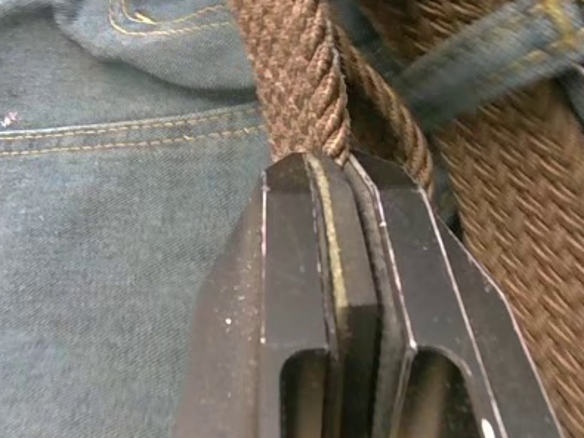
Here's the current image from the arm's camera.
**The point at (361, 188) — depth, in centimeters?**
8 centimeters, roughly.

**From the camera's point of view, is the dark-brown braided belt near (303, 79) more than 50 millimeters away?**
yes

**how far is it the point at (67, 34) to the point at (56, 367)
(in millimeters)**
Estimated: 120 millimeters.

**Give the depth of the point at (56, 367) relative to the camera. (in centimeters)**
It's about 18 centimeters away.

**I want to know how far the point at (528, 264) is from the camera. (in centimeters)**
12 centimeters.

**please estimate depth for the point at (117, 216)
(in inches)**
Roughly 7 inches.

